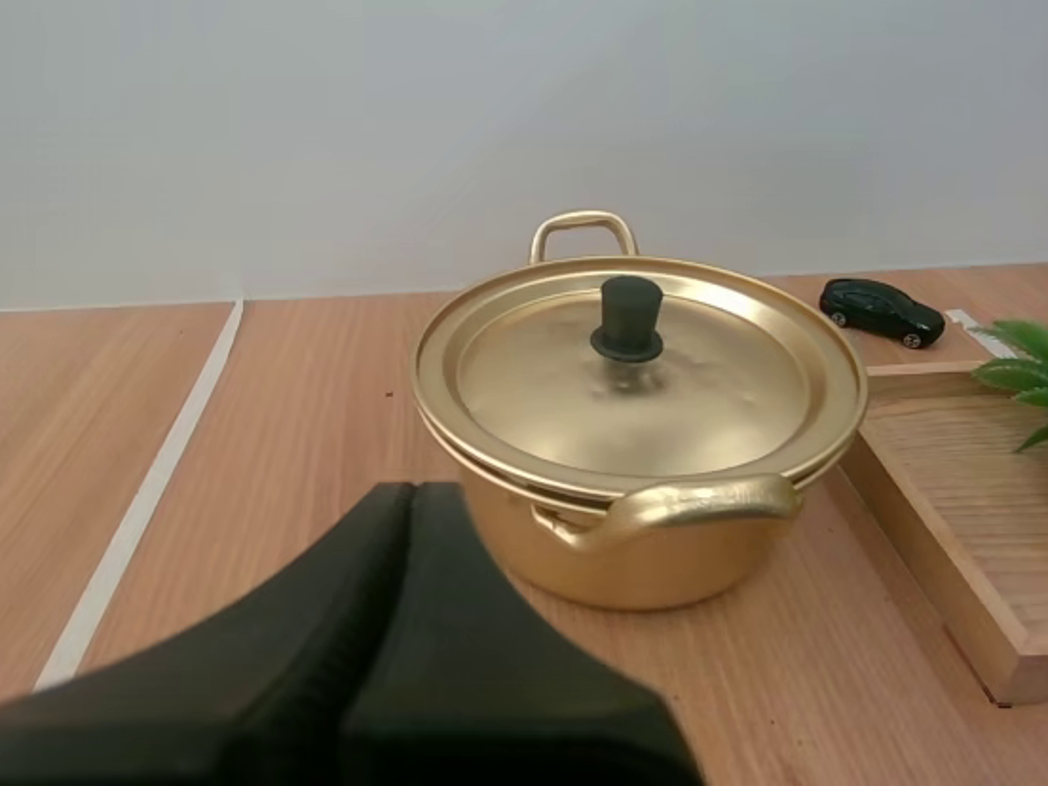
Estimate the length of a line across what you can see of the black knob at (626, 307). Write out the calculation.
Real span ≈ 3.3 cm
Endpoints: (625, 363), (628, 276)
Apparent span = √((628 - 625)² + (363 - 276)²) = 87 px
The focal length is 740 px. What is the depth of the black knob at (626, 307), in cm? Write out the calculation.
Distance from the camera = focal length × real span / apparent span = 740 × 3.3 / 87 = 28.1 cm
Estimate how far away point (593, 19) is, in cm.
42.0
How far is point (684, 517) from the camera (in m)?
0.19
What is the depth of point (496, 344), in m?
0.31
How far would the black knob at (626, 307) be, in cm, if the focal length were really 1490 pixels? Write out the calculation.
Distance from the camera = focal length × real span / apparent span = 1490 × 3.3 / 87 = 56.5 cm
